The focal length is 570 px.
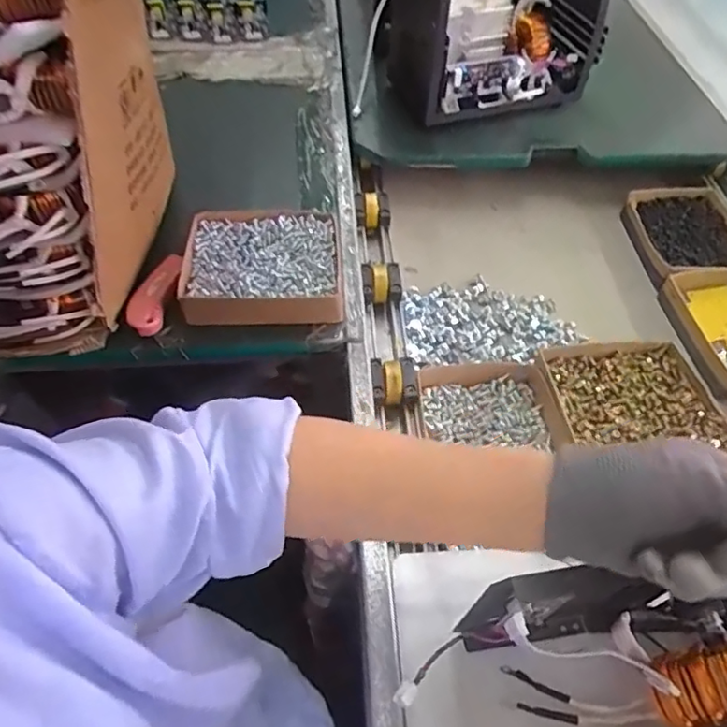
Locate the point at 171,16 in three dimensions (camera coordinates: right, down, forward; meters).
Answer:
(-0.331, -0.599, 0.982)

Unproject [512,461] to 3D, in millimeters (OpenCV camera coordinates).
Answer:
(84, 55, 317)

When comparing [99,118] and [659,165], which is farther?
[659,165]

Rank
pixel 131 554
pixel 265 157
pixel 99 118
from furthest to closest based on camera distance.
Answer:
pixel 265 157, pixel 99 118, pixel 131 554

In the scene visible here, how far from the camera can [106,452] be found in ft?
1.024

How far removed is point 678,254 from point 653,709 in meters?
0.611

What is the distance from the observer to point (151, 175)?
2.027 feet

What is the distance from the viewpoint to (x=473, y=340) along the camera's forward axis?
0.701 meters

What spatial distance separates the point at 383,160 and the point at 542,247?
10.39 inches

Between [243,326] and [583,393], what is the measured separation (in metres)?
0.386

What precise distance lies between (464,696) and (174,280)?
484 mm

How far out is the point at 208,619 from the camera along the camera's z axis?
0.475 m

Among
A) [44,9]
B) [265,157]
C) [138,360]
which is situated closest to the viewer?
[44,9]

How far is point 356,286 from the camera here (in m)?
0.653

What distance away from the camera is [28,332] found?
56.5cm

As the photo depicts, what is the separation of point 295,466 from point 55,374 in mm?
407

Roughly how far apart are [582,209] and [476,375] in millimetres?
383

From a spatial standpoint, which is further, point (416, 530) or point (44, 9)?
point (44, 9)

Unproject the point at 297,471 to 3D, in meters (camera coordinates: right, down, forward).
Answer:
(-0.042, 0.068, 0.357)

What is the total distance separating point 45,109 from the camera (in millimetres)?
453

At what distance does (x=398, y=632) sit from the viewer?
436 mm

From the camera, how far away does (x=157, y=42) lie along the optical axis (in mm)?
931

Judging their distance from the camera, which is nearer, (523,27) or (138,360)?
(138,360)
